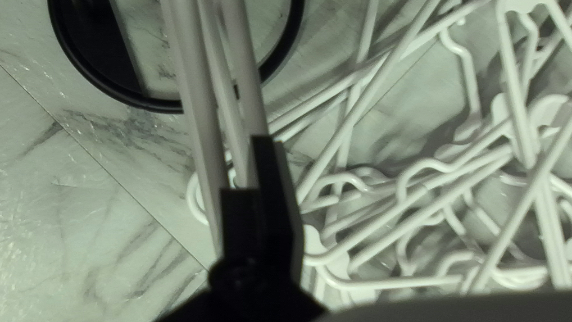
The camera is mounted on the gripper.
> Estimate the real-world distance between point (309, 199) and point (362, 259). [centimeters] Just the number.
4.5
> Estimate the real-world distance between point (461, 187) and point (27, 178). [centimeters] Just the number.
25.4
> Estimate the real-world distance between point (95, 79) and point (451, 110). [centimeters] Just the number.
21.9
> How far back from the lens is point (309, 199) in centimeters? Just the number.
36.3
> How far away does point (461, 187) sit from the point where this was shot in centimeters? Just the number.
37.4
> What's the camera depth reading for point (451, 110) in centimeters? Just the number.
40.0
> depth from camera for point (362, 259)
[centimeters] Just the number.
35.6
